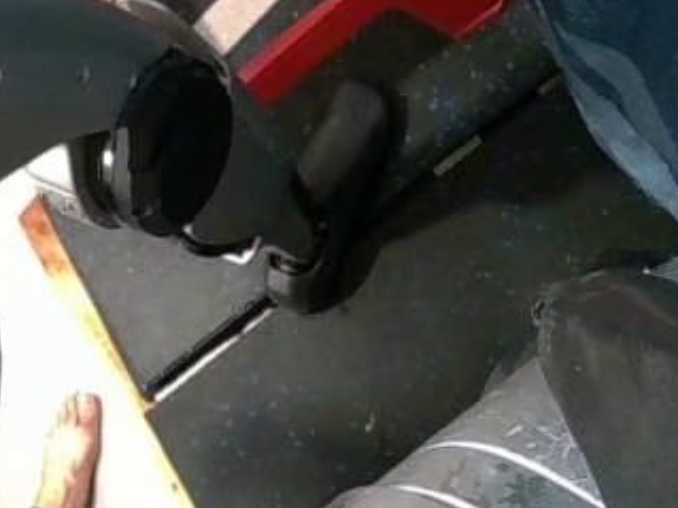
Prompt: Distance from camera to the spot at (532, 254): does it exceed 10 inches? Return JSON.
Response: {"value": true}

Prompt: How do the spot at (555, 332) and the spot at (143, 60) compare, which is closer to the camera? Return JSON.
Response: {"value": "spot at (555, 332)"}

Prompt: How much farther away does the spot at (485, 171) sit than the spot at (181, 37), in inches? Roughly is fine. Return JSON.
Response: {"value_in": 12}

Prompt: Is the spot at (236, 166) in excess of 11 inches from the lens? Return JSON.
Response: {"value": true}

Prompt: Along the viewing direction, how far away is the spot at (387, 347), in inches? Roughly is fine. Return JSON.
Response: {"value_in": 29}

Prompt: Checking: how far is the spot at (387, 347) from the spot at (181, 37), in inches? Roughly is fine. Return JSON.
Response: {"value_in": 16}

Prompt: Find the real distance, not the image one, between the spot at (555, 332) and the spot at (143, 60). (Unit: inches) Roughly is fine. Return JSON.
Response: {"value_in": 11}

